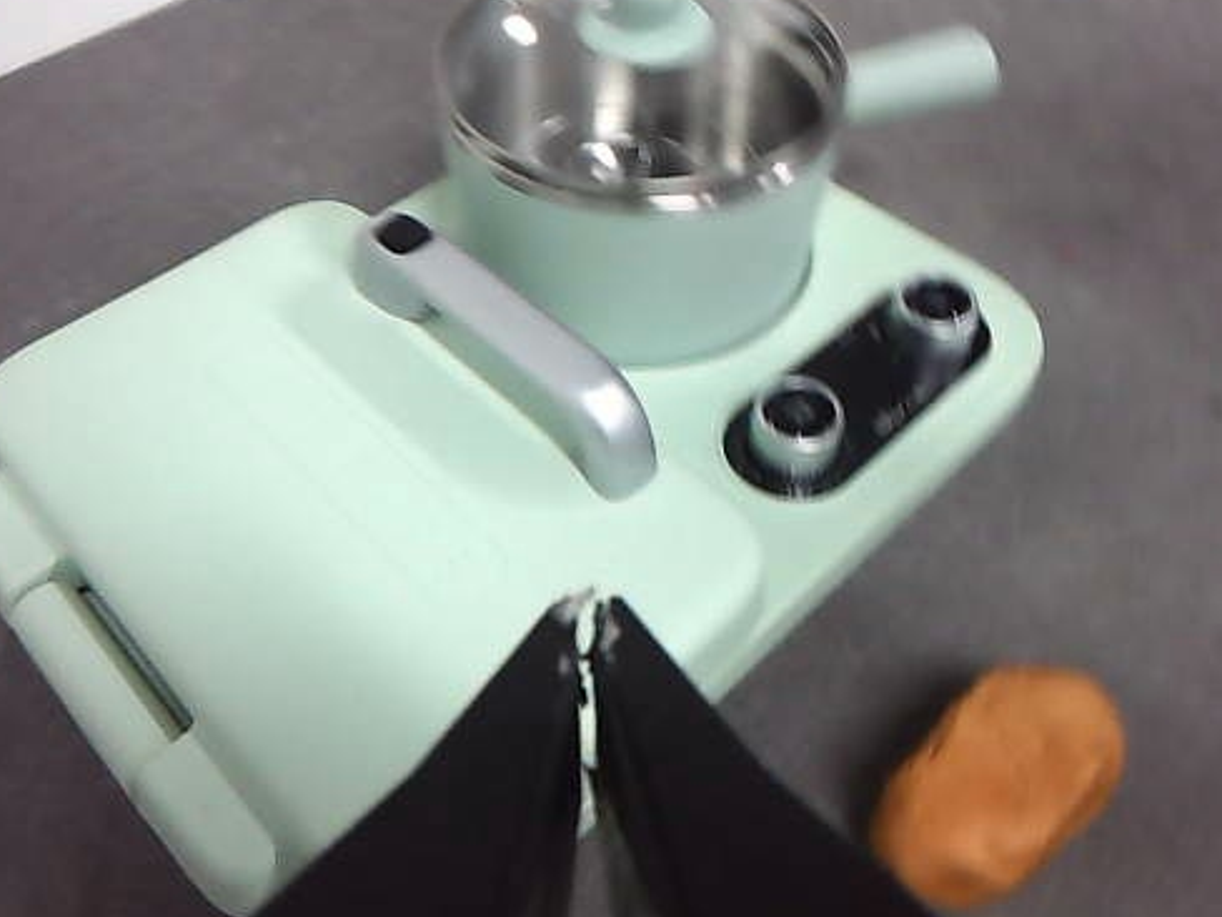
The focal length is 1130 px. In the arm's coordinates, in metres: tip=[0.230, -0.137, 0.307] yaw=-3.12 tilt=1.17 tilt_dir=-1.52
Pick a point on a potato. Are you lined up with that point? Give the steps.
Potato: pixel (1000, 785)
Going straight down, the gripper lands: below the image
Error right in the image ≈ 0.112 m
Error up in the image ≈ 0.098 m
Image right, in the arm's axes = (cos(yaw), sin(yaw)) = (cos(-3.12), sin(-3.12)) = (-1.000, -0.022)
Image up, in the arm's axes = (-sin(yaw), cos(yaw)) = (0.022, -1.000)
Move = error right × image right + error up × image up = 0.112 × (-1.000, -0.022) + 0.098 × (0.022, -1.000) = (-0.110, -0.100) m
New position = tip + move = (0.230, -0.137) + (-0.110, -0.100) = (0.120, -0.237) m
Length of the move = √((-0.110)² + (-0.100)²) = 0.149 m
Lined up (within 0.02 m)? 0.149 ≥ 0.02, so no
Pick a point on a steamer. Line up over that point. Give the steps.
Steamer: pixel (639, 226)
Going straight down, the gripper lands: below the image
Error right in the image ≈ 0.009 m
Error up in the image ≈ 0.248 m
Image right, in the arm's axes = (cos(yaw), sin(yaw)) = (cos(-3.12), sin(-3.12)) = (-1.000, -0.022)
Image up, in the arm's axes = (-sin(yaw), cos(yaw)) = (0.022, -1.000)
Move = error right × image right + error up × image up = 0.009 × (-1.000, -0.022) + 0.248 × (0.022, -1.000) = (-0.004, -0.248) m
New position = tip + move = (0.230, -0.137) + (-0.004, -0.248) = (0.226, -0.385) m
Length of the move = √((-0.004)² + (-0.248)²) = 0.248 m
Lined up before the move (within 0.02 m)? 0.248 ≥ 0.02, so no
